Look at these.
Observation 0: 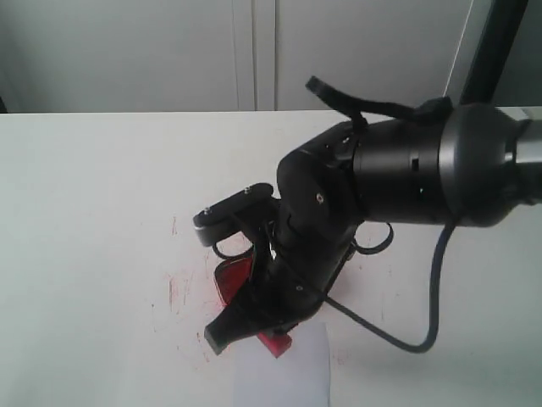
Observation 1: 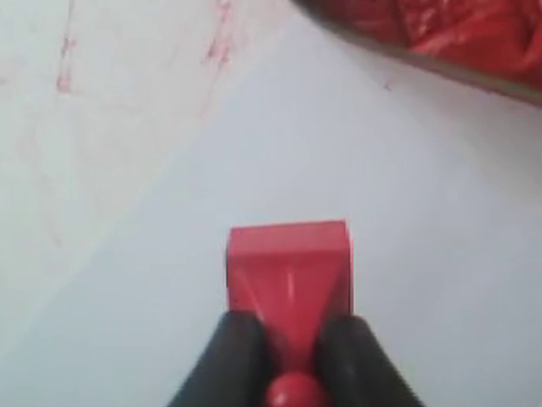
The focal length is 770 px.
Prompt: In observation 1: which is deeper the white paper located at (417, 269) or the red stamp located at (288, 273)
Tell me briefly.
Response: I'd go with the white paper.

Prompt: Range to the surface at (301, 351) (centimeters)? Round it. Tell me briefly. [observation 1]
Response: The depth is 11 cm.

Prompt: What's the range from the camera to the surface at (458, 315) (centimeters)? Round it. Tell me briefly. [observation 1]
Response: 19 cm from the camera.

